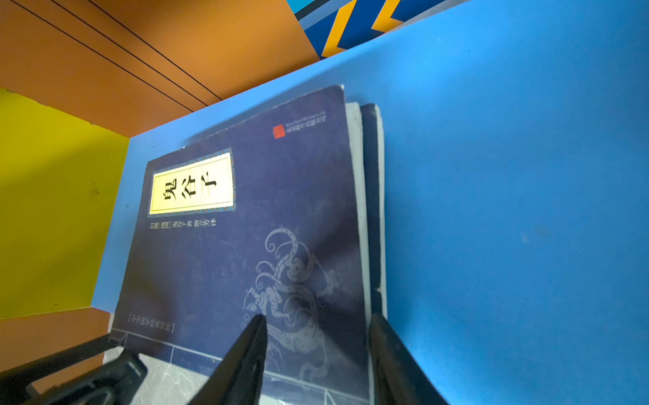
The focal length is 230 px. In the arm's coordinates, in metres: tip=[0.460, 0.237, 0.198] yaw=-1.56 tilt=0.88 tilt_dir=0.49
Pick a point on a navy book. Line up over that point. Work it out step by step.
Navy book: pixel (251, 235)
Where the gripper would land: (321, 322)
Gap right in the image ≈ -0.042 m
Gap up in the image ≈ 0.038 m
Image right, in the arm's axes = (cos(yaw), sin(yaw)) = (cos(-1.56), sin(-1.56)) = (0.011, -1.000)
Image up, in the arm's axes = (-sin(yaw), cos(yaw)) = (1.000, 0.011)
Move = gap right · image right + gap up · image up = -0.042 · (0.011, -1.000) + 0.038 · (1.000, 0.011) = (0.038, 0.042) m
New position = tip + move = (0.460, 0.237) + (0.038, 0.042) = (0.498, 0.279) m
Distance to move = √(0.038² + 0.042²) = 0.057 m
Lined up to begin with (within 0.02 m)? 0.057 ≥ 0.02, so no
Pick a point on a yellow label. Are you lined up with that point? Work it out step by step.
Yellow label: pixel (197, 186)
Where the gripper would land: (321, 322)
Gap right in the image ≈ -0.092 m
Gap up in the image ≈ 0.072 m
Image right, in the arm's axes = (cos(yaw), sin(yaw)) = (cos(-1.56), sin(-1.56)) = (0.011, -1.000)
Image up, in the arm's axes = (-sin(yaw), cos(yaw)) = (1.000, 0.011)
Move = gap right · image right + gap up · image up = -0.092 · (0.011, -1.000) + 0.072 · (1.000, 0.011) = (0.071, 0.093) m
New position = tip + move = (0.460, 0.237) + (0.071, 0.093) = (0.531, 0.330) m
Distance to move = √(0.071² + 0.093²) = 0.117 m
Lined up (within 0.02 m)? 0.117 ≥ 0.02, so no
